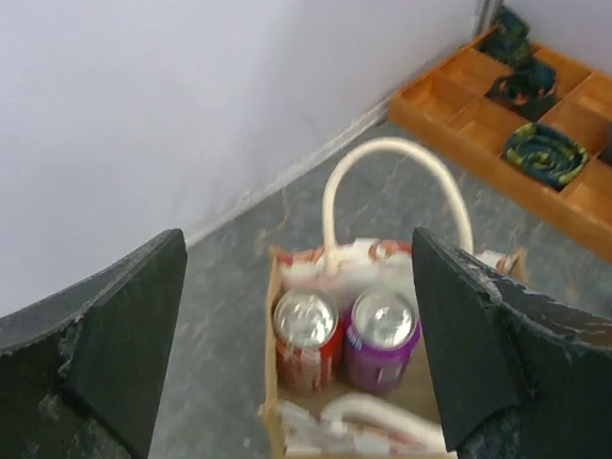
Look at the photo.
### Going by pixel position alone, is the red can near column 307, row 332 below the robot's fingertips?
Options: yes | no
yes

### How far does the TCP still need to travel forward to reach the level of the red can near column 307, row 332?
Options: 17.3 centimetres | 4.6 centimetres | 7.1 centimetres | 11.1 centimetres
7.1 centimetres

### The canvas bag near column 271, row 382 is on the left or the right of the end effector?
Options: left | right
left

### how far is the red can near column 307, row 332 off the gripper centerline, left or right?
0.5 centimetres right

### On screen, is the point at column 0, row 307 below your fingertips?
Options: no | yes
yes

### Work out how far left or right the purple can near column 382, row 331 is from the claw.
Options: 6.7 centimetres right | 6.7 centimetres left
6.7 centimetres right

